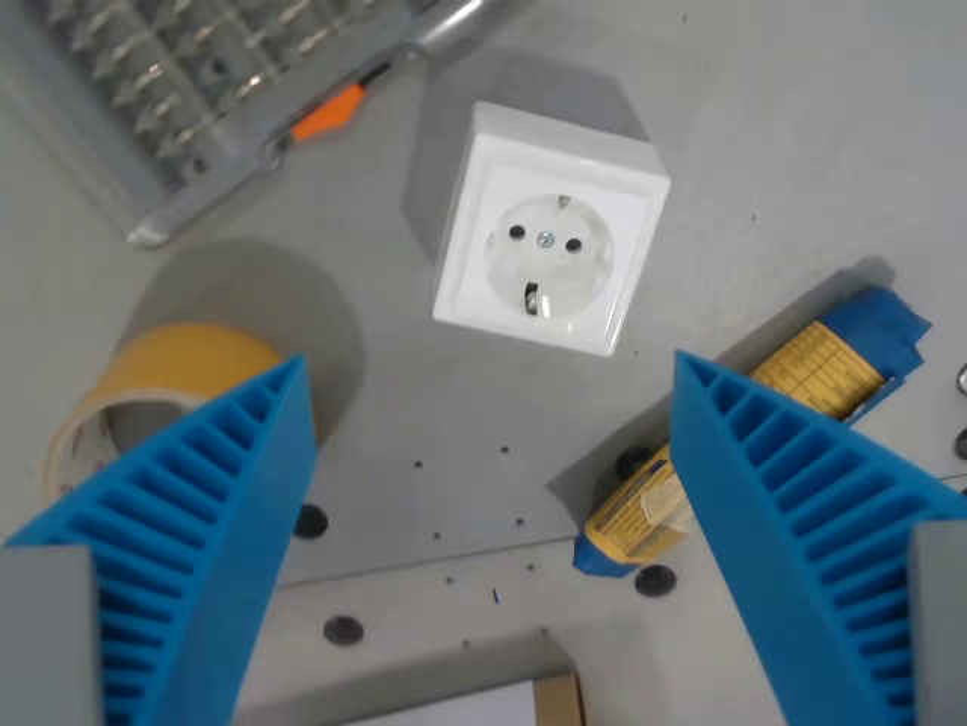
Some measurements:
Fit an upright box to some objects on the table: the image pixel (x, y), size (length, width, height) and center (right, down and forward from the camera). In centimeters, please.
1. white power socket: [549, 232]; [6.2, 6.2, 5.0]; [1.9, -4.6, 30.2] cm

